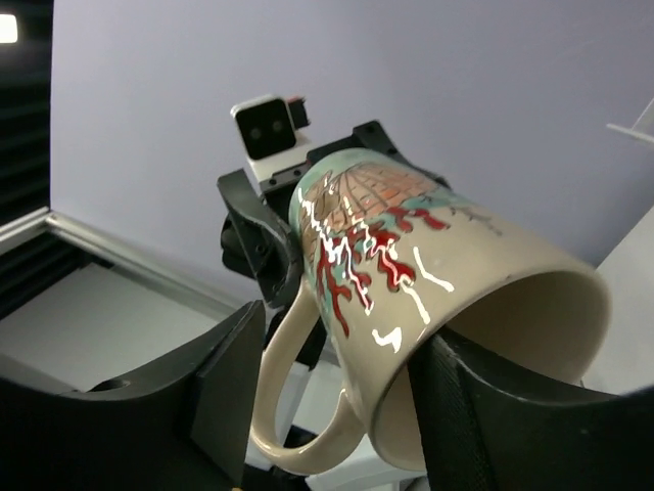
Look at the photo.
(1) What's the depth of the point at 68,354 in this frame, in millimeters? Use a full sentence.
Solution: From where the picture was taken, the point at 68,354 is about 2850 millimetres away.
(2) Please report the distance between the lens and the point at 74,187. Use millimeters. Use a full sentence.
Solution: From the look of it, the point at 74,187 is 765 millimetres from the camera.
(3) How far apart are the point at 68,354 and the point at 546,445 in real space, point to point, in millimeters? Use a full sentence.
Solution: The real-world distance between the point at 68,354 and the point at 546,445 is approximately 3476 millimetres.
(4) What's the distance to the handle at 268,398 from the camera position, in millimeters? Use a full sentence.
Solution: Along the camera's viewing axis, the handle at 268,398 is 156 millimetres out.
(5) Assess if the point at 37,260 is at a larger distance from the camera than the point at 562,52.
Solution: yes
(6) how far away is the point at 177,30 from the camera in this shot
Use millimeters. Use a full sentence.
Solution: The point at 177,30 lies at roughly 571 millimetres from the camera.
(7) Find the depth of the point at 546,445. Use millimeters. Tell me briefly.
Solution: The depth at the point at 546,445 is 52 millimetres.
